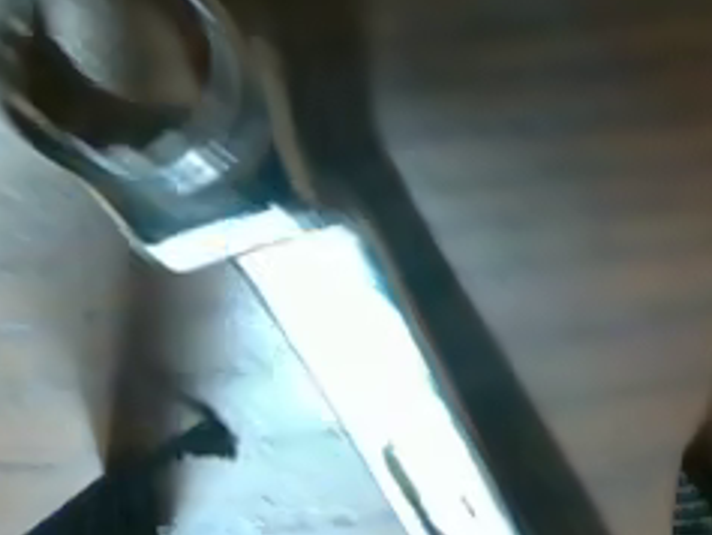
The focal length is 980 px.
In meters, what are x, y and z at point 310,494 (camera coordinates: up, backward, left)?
(-0.022, -0.098, 0.004)

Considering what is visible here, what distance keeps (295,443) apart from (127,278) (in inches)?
0.94

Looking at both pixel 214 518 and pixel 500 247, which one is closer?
pixel 500 247

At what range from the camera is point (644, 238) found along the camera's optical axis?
0.076 metres

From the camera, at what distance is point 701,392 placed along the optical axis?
0.087 m

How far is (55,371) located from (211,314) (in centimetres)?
1.6

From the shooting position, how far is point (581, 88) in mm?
67

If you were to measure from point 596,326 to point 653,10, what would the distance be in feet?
0.095

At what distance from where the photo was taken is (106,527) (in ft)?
0.277

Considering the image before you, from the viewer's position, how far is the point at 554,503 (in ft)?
0.320

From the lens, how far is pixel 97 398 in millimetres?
90

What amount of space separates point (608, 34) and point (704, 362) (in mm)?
34

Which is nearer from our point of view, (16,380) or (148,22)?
(148,22)

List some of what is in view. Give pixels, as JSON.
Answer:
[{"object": "steel ring wrench", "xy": [328, 314]}]

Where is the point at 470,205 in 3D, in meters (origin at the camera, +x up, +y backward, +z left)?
(0.005, -0.074, -0.009)

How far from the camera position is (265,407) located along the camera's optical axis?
90 millimetres

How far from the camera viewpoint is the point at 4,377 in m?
0.089

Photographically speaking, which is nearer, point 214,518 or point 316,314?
point 316,314
